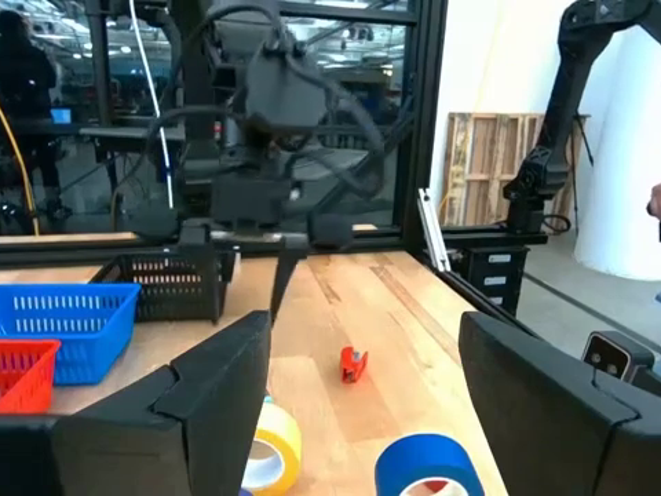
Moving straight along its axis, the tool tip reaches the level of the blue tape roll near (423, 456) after 11 centimetres.
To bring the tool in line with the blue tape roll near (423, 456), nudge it right.
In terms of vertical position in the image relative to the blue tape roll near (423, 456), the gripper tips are further up.
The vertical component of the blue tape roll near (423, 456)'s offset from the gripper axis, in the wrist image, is 15 centimetres down.
